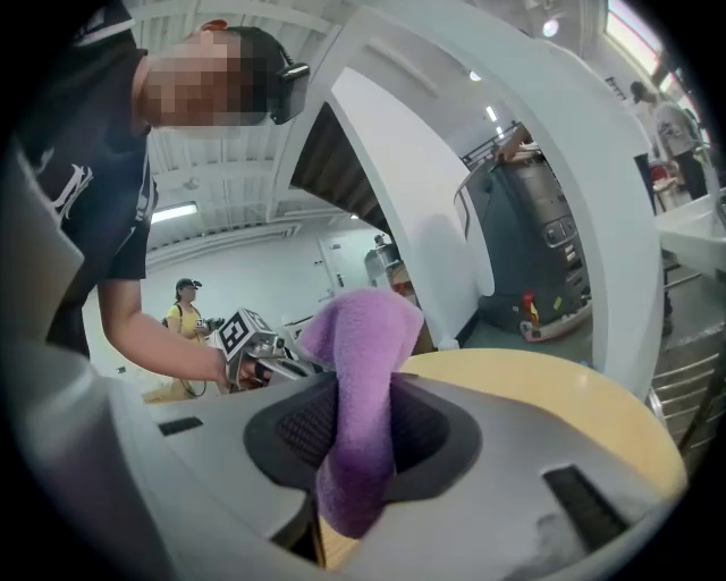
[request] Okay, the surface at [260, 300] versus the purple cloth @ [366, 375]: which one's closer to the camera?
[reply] purple cloth @ [366, 375]
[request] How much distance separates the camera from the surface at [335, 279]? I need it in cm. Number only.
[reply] 386.1
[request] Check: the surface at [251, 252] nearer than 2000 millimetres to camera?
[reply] No.
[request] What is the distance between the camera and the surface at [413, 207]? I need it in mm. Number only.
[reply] 1031
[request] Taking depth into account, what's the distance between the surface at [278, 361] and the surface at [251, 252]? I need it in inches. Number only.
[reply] 140.4
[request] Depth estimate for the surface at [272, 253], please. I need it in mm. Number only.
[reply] 3241
